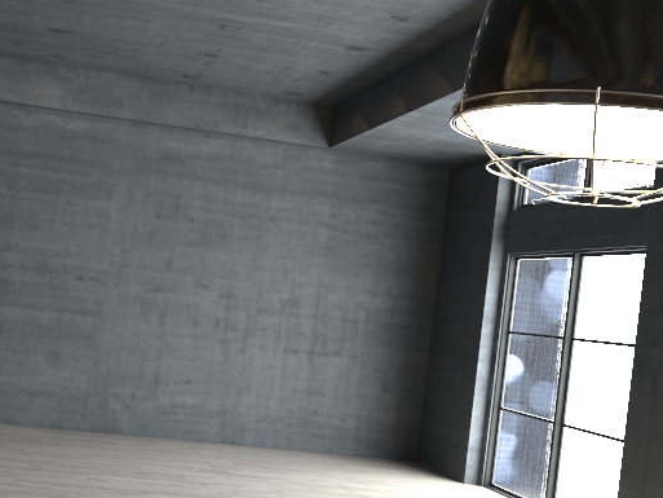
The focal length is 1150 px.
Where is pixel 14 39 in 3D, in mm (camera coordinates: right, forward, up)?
(-3447, 12417, 2278)

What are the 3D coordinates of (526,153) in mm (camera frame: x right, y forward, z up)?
(2185, 13152, 1067)

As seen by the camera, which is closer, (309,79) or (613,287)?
(613,287)

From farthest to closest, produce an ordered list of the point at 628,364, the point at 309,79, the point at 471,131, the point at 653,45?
the point at 309,79 → the point at 628,364 → the point at 471,131 → the point at 653,45

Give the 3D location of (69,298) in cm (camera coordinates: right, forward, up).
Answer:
(-317, 1368, -59)

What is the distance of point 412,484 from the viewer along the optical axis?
1259 centimetres

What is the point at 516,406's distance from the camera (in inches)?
502

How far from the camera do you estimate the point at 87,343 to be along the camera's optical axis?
13.7 m

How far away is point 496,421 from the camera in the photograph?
1315cm

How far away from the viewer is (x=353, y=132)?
13.4 meters

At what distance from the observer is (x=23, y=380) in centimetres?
1351

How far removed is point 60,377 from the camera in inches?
536

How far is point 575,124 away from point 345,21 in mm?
7771

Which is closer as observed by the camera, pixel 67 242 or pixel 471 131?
pixel 471 131

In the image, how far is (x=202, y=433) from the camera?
14045 millimetres

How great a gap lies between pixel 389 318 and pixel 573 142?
12.1 metres

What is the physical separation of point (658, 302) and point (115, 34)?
5.90 meters

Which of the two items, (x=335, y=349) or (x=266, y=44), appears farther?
(x=335, y=349)

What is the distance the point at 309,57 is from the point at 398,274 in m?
3.86

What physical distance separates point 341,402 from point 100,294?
3344mm

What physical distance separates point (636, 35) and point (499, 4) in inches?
12.0

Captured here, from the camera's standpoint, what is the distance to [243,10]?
1027cm

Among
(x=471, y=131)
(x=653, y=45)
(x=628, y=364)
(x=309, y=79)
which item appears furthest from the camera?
(x=309, y=79)
